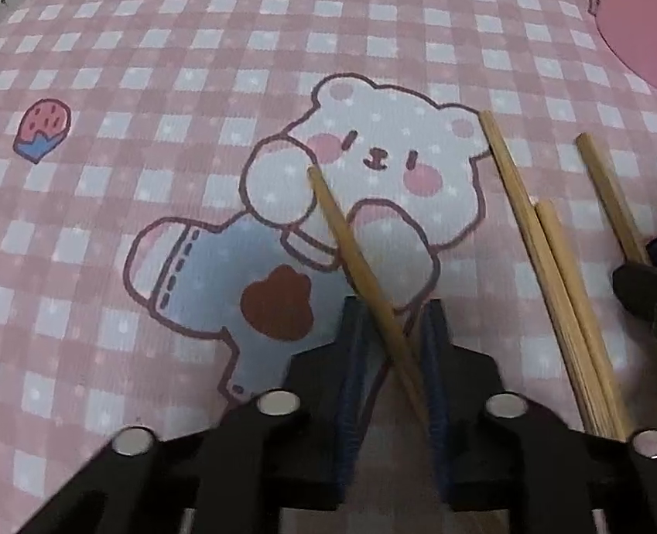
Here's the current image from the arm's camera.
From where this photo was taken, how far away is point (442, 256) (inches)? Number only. 5.4
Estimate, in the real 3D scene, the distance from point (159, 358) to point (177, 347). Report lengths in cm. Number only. 0.6
